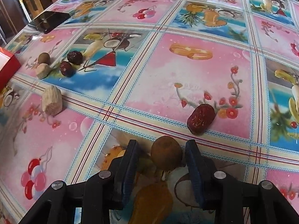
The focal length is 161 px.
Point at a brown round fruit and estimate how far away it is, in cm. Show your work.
Location: (166, 152)
Edges: (152, 161), (180, 145)
Size in the image = sqrt((180 - 152)^2 + (161 - 145)^2) = 32 px
Real size ≈ 2.3 cm
Distance = focal length * real size / size in the image = 161 * 2.3 / 32 = 11.6 cm
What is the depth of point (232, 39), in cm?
20.6
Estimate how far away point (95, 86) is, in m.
0.171
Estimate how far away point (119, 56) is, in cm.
19.6
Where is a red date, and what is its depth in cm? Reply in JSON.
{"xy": [200, 118], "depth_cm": 12.5}
